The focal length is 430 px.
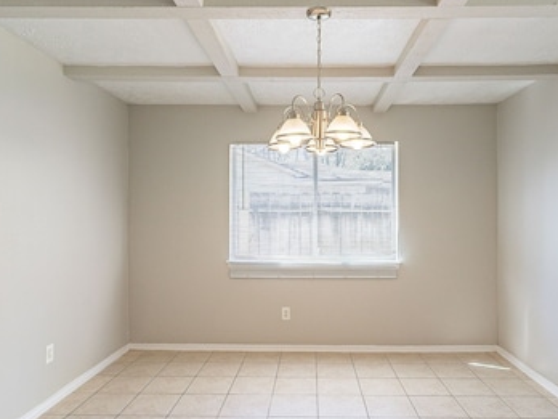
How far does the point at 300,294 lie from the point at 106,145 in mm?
2270

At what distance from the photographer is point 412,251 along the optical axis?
4225 mm

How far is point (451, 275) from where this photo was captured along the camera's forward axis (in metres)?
4.19

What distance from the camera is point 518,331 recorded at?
3731 millimetres

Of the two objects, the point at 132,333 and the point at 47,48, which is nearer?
the point at 47,48

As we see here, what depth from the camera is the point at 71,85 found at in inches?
135

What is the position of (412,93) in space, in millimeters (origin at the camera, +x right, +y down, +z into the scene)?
(1221, -1044, 3865)

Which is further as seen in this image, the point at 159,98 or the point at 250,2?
the point at 159,98

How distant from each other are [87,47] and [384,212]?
9.54 ft

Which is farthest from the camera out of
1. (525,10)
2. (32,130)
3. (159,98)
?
(159,98)

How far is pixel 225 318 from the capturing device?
14.2 ft

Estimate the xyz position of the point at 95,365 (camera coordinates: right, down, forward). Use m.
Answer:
(-1.54, 1.31, 3.76)

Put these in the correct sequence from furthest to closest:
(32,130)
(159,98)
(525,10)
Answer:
(159,98), (32,130), (525,10)

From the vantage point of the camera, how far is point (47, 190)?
311cm

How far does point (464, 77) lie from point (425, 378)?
2.42m

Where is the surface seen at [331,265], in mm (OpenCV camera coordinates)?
(525, 552, 4244)

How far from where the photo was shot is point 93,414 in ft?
9.86

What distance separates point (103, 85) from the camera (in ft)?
12.4

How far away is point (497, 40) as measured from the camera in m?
2.66

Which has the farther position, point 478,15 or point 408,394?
point 408,394

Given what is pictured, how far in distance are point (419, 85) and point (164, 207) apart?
8.73 ft

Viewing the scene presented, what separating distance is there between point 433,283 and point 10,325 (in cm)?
348

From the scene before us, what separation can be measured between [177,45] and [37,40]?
2.89 ft
